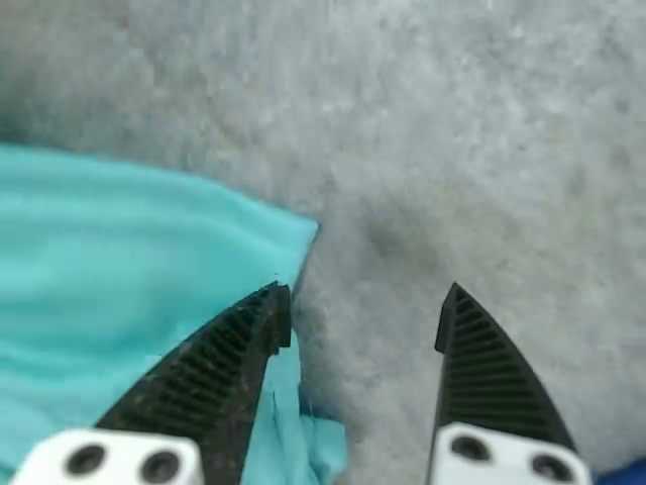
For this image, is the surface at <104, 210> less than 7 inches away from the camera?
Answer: yes
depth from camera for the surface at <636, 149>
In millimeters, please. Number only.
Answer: 120
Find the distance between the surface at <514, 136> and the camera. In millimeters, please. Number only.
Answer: 120
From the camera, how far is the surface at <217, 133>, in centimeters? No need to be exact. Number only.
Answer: 12
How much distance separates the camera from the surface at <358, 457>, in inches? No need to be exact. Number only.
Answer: 7
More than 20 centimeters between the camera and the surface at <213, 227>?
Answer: no
